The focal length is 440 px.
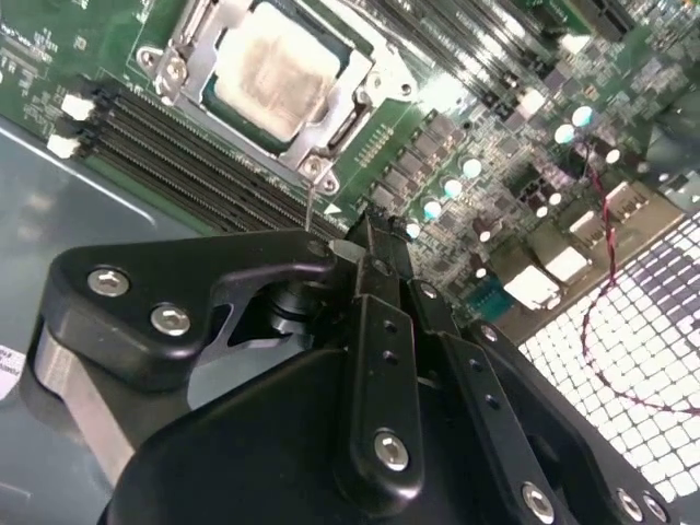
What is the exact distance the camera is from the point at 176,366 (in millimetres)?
67

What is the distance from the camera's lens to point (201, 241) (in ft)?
0.30

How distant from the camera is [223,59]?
173 mm

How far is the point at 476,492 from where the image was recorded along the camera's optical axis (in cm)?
6.9

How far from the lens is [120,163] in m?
0.20

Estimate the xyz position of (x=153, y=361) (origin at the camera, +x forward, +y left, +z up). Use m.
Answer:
(0.064, 0.029, -0.015)

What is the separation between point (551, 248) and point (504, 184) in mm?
37

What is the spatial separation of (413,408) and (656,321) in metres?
0.14

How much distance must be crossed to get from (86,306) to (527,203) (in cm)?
19.6

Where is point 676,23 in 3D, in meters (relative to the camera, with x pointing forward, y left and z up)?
(0.169, -0.129, 0.093)

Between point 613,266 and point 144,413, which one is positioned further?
point 613,266

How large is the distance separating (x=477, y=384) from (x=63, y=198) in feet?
0.68

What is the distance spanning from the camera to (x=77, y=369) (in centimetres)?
6.8

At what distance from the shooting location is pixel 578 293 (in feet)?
0.65

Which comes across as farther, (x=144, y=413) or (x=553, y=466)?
(x=553, y=466)

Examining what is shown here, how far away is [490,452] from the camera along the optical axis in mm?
70

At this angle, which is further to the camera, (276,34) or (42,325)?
(276,34)
